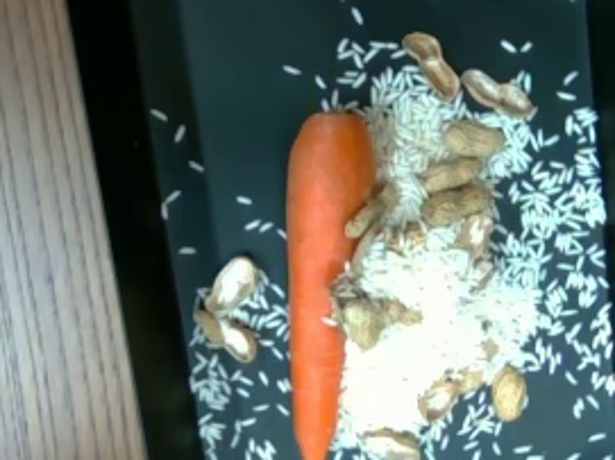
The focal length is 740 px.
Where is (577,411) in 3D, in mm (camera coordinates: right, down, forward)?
(107, 72, 288)

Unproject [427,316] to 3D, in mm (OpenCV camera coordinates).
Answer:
(44, 32, 271)

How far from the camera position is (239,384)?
294 mm

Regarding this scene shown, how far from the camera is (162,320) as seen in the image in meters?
0.290

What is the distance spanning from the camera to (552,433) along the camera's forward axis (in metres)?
0.290

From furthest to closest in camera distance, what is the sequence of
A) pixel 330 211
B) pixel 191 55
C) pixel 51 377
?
pixel 51 377
pixel 191 55
pixel 330 211

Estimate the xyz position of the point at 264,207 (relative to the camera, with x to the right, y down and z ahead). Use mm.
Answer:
(-17, -9, 285)

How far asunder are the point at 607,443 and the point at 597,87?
0.139m

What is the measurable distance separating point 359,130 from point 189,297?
94 mm

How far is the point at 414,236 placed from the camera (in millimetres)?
260

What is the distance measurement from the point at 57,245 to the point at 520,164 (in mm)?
183

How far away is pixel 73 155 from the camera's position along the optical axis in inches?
11.39

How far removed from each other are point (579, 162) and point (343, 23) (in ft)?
0.334

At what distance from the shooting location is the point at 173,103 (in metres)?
0.283

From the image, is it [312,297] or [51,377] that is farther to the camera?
[51,377]

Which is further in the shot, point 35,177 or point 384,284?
point 35,177

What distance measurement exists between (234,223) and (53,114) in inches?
3.23

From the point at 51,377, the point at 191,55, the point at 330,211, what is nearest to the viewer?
the point at 330,211

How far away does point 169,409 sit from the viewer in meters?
0.293

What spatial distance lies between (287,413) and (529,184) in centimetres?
13.0

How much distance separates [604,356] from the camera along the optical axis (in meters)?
0.284

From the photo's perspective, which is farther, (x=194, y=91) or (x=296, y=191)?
(x=194, y=91)

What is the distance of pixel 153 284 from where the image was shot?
0.289m
